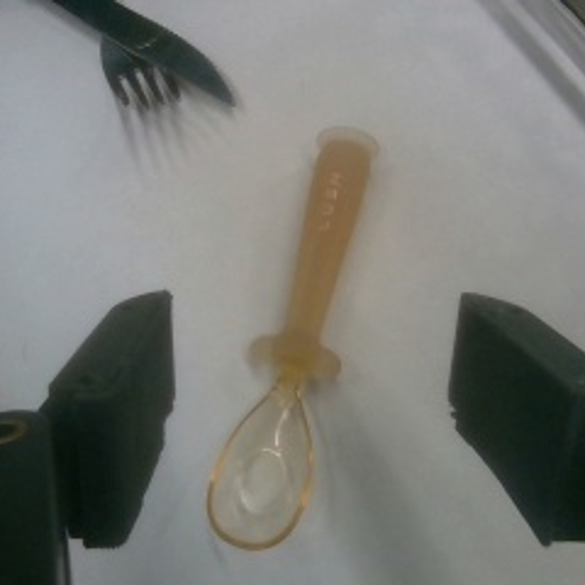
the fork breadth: 0.8 inches
